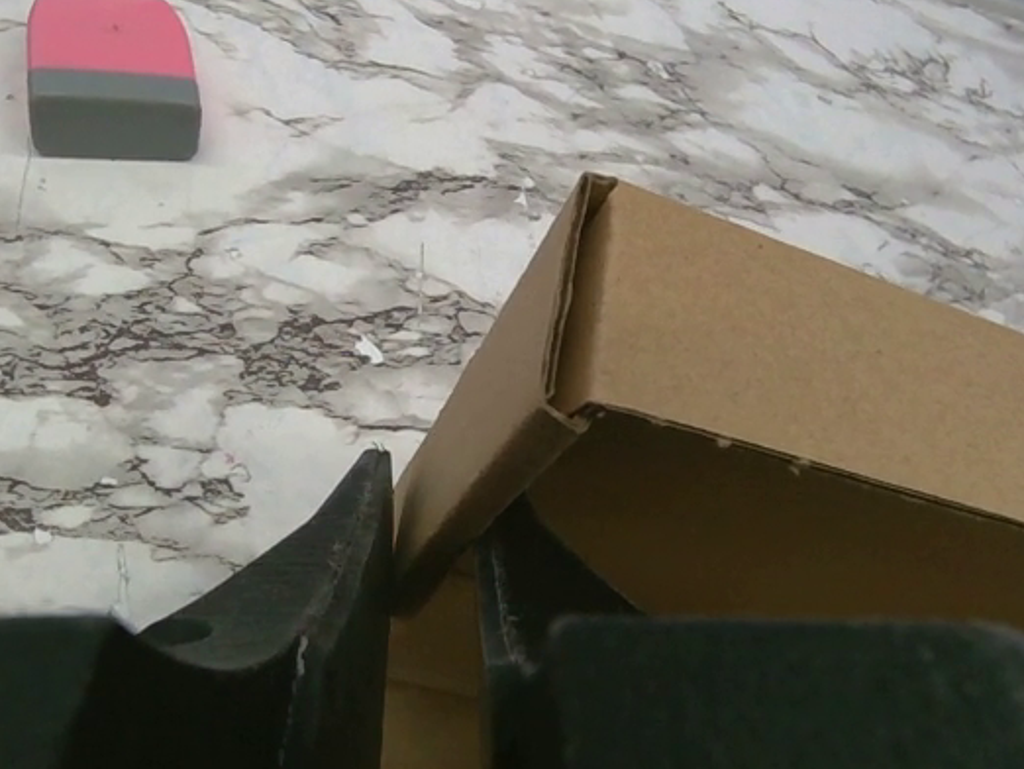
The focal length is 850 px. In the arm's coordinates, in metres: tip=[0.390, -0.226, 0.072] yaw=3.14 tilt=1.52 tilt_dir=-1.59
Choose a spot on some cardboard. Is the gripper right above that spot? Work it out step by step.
Cardboard: pixel (799, 444)
Spot straight below the gripper: (433, 468)
Gap right in the picture ≈ 0.019 m
Gap up in the picture ≈ -0.030 m (measured parallel to the ground, though from here the point appears above the landing spot)
Picture right, in the arm's axes = (cos(yaw), sin(yaw)) = (cos(3.14), sin(3.14)) = (-1.000, 0.002)
Picture up, in the arm's axes = (-sin(yaw), cos(yaw)) = (-0.002, -1.000)
Move = gap right × picture right + gap up × picture up = 0.019 × (-1.000, 0.002) + (-0.030) × (-0.002, -1.000) = (-0.019, 0.030) m
New position = tip + move = (0.390, -0.226) + (-0.019, 0.030) = (0.371, -0.196) m
Distance to move = √((-0.019)² + 0.030²) = 0.036 m
Lined up (within 0.02 m)? 0.036 ≥ 0.02, so no
